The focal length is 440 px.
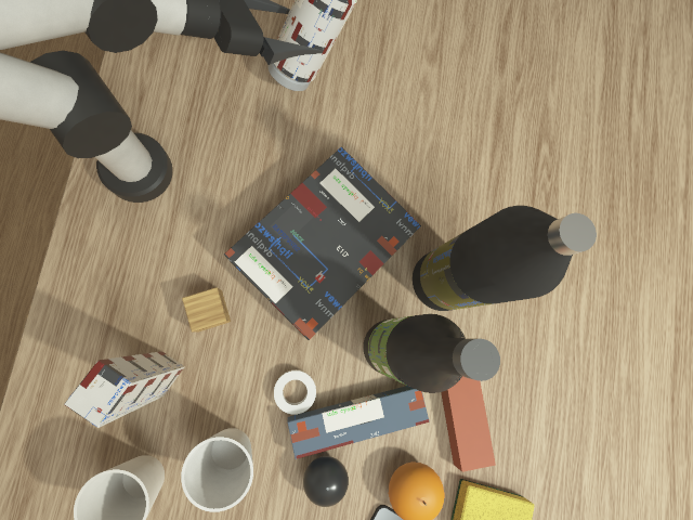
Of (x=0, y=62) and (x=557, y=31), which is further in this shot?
(x=557, y=31)

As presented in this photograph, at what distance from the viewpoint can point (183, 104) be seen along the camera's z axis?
2.088 ft

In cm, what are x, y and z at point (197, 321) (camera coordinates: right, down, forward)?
(-18.4, 7.5, 54.8)

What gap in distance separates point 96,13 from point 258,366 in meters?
0.42

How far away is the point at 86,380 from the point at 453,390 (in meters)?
0.42

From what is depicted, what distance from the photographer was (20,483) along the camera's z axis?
1.757 ft

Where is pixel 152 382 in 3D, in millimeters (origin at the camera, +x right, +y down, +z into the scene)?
(-201, 127, 460)

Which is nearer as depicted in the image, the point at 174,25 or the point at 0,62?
the point at 0,62

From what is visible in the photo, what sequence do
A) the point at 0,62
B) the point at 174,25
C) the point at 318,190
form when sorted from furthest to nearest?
the point at 318,190 → the point at 174,25 → the point at 0,62

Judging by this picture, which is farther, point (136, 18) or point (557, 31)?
point (557, 31)

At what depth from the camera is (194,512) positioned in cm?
55.3

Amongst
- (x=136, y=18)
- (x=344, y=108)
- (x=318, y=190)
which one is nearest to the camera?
(x=136, y=18)

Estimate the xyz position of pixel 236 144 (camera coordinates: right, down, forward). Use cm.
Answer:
(-15.7, -16.5, 63.6)

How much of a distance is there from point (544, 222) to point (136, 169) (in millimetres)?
468

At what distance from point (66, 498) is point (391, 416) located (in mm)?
407

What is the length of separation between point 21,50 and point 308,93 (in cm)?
125.3

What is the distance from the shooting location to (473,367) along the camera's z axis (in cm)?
31.9

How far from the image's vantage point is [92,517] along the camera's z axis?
47.2 cm

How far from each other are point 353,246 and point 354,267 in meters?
0.03

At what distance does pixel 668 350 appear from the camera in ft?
2.18

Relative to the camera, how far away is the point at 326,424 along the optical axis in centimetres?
55.5

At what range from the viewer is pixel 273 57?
0.50m

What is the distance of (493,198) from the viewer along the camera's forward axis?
2.201 ft
